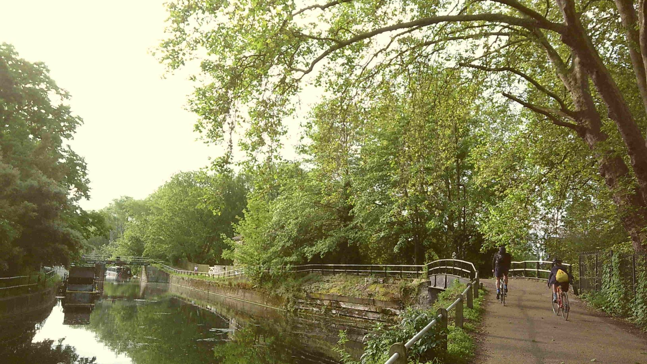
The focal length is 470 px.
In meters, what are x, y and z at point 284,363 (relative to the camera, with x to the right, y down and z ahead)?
(-1.40, 6.53, 16.86)

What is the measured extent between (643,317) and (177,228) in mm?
62110

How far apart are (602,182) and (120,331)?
2171 cm

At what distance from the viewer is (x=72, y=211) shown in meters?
29.3

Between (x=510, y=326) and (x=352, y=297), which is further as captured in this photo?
(x=352, y=297)

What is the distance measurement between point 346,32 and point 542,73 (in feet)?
27.0

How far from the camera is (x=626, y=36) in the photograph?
429 inches

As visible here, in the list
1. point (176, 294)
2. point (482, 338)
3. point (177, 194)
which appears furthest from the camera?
point (177, 194)

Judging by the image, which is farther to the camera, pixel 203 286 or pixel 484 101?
pixel 203 286

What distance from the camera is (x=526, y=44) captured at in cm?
1378

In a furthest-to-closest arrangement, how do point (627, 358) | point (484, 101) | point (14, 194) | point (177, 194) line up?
point (177, 194), point (14, 194), point (484, 101), point (627, 358)

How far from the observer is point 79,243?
2608 centimetres

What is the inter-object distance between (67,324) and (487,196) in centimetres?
2303

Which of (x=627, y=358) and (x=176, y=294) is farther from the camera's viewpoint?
(x=176, y=294)

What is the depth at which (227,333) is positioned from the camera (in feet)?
77.5

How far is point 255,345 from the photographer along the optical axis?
2036 centimetres

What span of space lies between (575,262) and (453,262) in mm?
6559

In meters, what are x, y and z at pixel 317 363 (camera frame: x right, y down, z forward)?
(-0.20, 6.46, 16.69)

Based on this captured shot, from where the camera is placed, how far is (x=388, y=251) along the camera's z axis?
31438mm

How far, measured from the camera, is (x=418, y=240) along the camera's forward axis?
2808 cm

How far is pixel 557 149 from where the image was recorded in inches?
606

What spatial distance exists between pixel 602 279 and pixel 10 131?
28.3 m

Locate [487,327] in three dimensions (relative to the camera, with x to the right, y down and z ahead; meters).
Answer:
(4.05, 3.59, 11.59)
